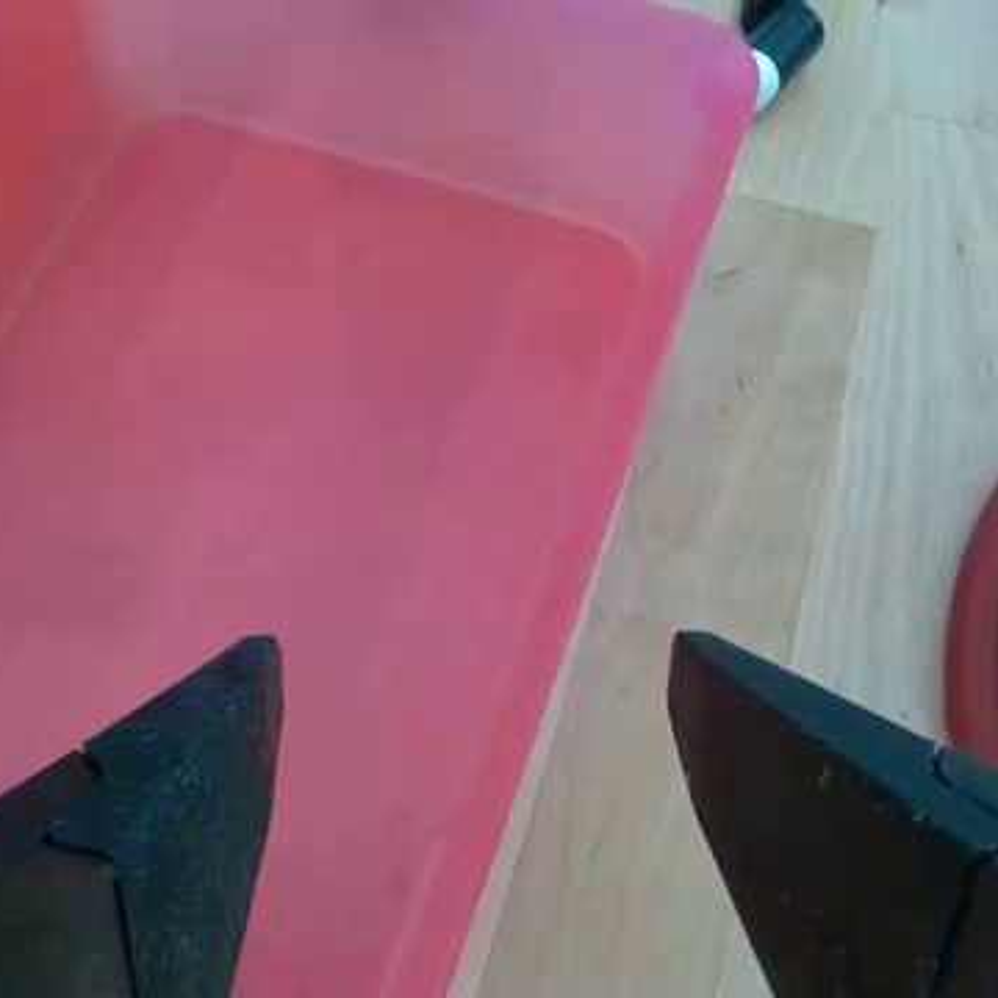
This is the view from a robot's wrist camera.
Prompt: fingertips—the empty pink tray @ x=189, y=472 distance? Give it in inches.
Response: roughly 5.8 inches

